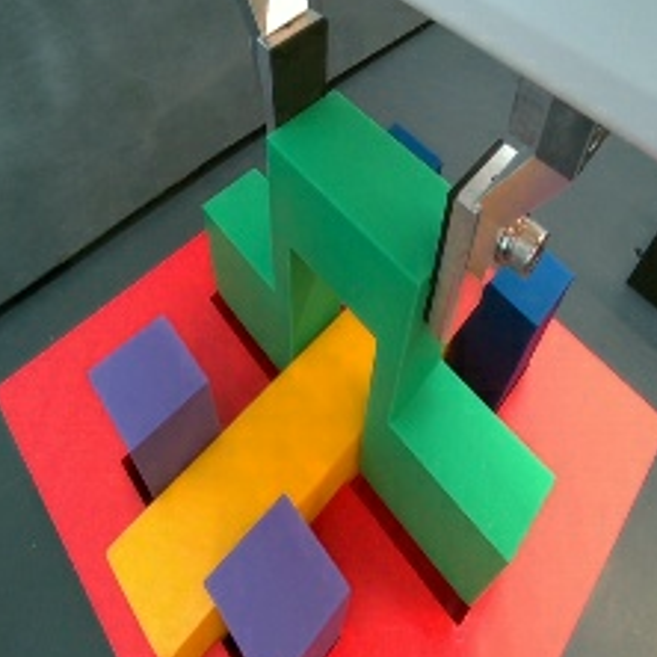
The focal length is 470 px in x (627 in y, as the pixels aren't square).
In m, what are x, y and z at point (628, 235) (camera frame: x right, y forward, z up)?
(0.237, 0.357, 0.055)

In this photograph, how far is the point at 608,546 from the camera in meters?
0.195

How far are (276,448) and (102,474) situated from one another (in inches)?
3.18

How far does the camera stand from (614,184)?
0.383 meters

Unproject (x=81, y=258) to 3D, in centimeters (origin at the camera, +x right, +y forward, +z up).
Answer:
(-17.2, 32.4, 3.6)

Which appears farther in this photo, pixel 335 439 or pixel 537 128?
pixel 335 439

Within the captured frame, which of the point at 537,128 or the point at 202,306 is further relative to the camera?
the point at 202,306

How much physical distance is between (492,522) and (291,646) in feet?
0.231

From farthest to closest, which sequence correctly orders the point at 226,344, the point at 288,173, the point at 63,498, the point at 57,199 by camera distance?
the point at 57,199 > the point at 226,344 > the point at 63,498 > the point at 288,173

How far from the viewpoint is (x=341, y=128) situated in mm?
149

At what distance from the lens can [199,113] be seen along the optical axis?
35.7 centimetres

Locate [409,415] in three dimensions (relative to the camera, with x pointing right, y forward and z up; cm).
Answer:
(3.0, 16.8, -2.4)

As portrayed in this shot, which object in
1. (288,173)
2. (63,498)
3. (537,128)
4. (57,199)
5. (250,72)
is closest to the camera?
(537,128)

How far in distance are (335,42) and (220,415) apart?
31.0 cm

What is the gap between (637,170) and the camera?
0.394 meters

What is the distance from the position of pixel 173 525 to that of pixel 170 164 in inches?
9.51

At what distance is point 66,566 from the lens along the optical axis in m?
0.234

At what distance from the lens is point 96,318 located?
0.773 ft

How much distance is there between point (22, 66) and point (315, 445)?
27.3cm

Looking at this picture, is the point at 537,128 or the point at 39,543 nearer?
the point at 537,128

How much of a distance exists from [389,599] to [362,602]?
0.011 metres

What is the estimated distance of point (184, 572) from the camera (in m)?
0.159

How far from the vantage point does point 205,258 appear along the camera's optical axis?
10.09 inches
